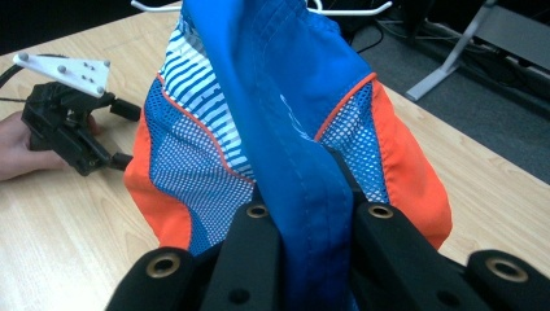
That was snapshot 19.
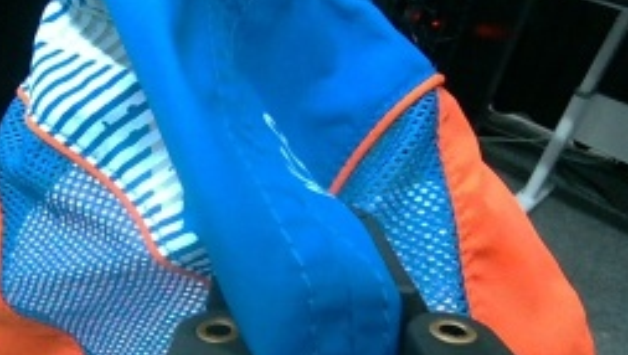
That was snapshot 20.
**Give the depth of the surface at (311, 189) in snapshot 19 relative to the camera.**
Approximately 7.2 cm.

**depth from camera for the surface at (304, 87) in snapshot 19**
The surface at (304, 87) in snapshot 19 sits about 13.7 cm away.

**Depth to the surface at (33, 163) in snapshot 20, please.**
The camera is 11.7 cm from the surface at (33, 163) in snapshot 20.

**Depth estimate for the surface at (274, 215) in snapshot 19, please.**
The camera is 7.3 cm from the surface at (274, 215) in snapshot 19.

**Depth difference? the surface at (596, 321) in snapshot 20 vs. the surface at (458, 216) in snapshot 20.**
Close to 131.9 cm.

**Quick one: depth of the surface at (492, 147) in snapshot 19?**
That's 129.4 cm.

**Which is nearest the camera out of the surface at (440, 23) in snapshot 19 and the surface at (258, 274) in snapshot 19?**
The surface at (258, 274) in snapshot 19 is in front.

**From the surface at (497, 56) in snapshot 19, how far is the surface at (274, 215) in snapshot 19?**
It comes to 228.8 cm.

